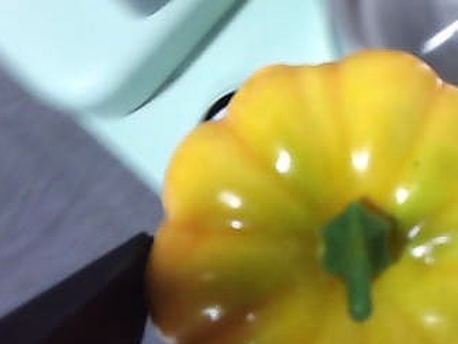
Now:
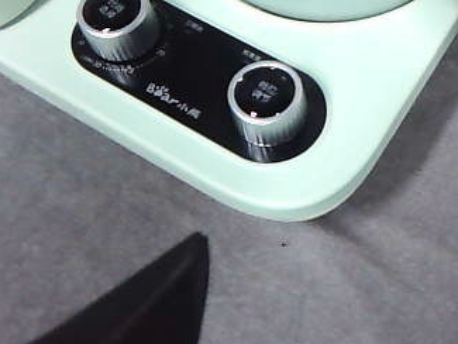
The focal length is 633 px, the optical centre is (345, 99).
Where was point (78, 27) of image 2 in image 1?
hidden
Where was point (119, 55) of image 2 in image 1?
hidden
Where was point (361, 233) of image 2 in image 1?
out of view
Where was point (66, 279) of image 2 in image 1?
hidden
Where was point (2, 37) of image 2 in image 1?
[124, 126]
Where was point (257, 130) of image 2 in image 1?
hidden
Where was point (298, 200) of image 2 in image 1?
out of view
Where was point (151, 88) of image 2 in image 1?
hidden
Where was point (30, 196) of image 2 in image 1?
hidden
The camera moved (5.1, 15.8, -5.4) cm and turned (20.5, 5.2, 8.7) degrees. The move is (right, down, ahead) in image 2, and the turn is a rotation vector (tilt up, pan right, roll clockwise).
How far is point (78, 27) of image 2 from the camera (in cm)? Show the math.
Same point in image 1: hidden, so can't triangulate
Estimated depth ≈ 30.8 cm
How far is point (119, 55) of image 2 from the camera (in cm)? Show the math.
Same point in image 1: hidden, so can't triangulate
Estimated depth ≈ 29.6 cm
